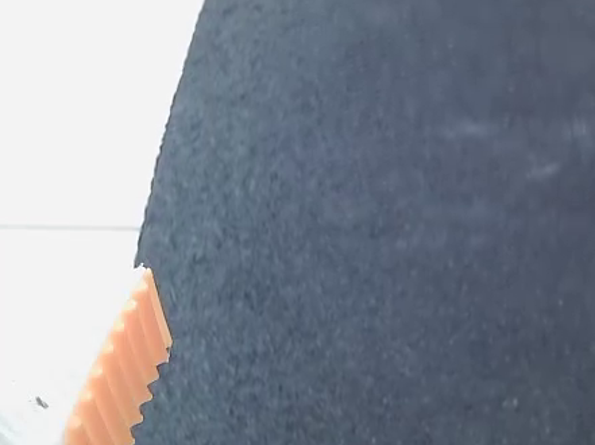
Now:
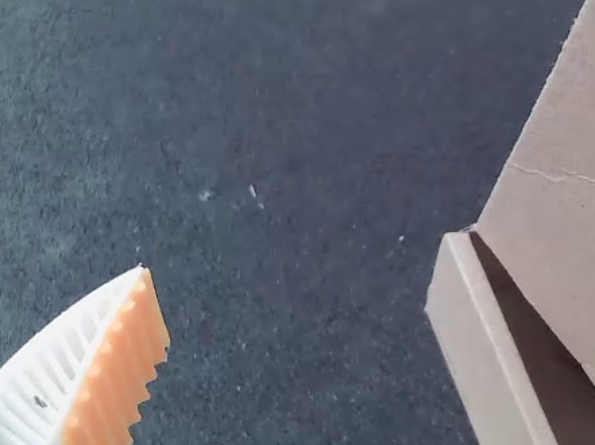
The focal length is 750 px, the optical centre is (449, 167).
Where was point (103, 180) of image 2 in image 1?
[589, 129]
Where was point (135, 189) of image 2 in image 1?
out of view
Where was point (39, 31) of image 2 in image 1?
[525, 11]
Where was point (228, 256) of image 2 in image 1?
out of view
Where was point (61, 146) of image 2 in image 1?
[551, 98]
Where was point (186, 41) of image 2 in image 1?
out of view
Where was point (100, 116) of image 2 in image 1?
[587, 85]
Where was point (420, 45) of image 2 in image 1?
out of view
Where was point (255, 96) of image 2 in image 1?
out of view
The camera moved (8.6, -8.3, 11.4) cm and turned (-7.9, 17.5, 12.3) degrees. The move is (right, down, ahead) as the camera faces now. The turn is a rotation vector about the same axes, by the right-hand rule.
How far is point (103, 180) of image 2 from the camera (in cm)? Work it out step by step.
In image 1: (589, 129)
Lens distortion: too large to triangulate
Estimated depth ≈ 27.9 cm
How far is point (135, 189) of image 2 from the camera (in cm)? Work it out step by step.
In image 1: out of view, so can't triangulate
Estimated depth ≈ 27.9 cm
